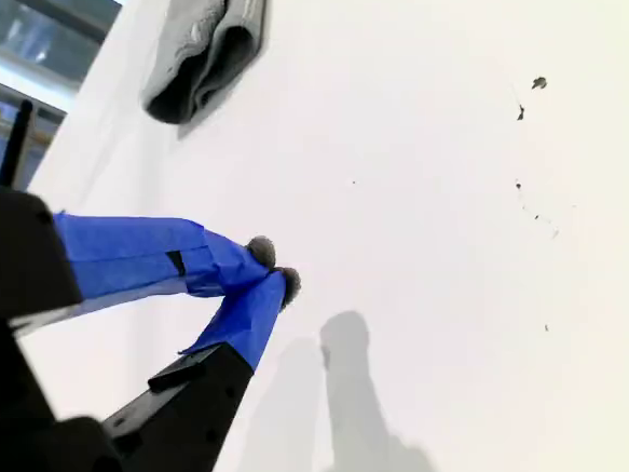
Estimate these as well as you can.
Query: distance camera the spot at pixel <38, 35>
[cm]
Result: Looks like 231.2 cm.
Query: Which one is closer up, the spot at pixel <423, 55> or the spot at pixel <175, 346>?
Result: The spot at pixel <423, 55> is closest.
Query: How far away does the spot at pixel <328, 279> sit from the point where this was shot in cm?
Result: Depth: 16.4 cm.
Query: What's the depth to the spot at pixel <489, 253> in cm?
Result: 12.1 cm or so.
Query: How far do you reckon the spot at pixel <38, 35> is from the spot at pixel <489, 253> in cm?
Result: They're about 275.0 cm apart.
